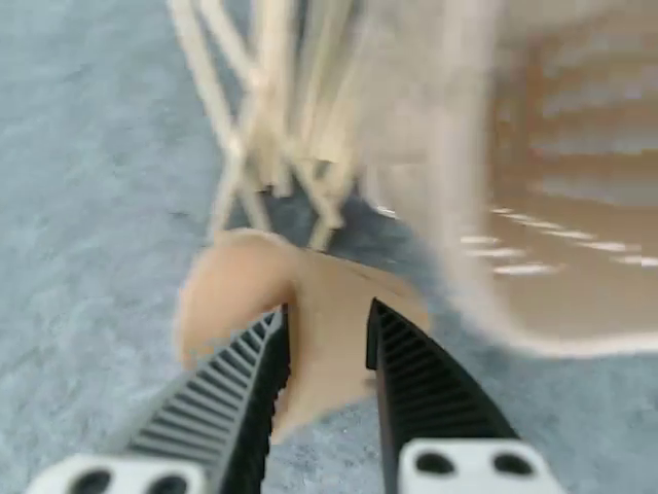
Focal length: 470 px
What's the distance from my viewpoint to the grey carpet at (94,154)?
21 cm
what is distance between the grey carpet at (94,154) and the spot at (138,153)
2 cm
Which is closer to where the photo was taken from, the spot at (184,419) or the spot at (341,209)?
The spot at (184,419)
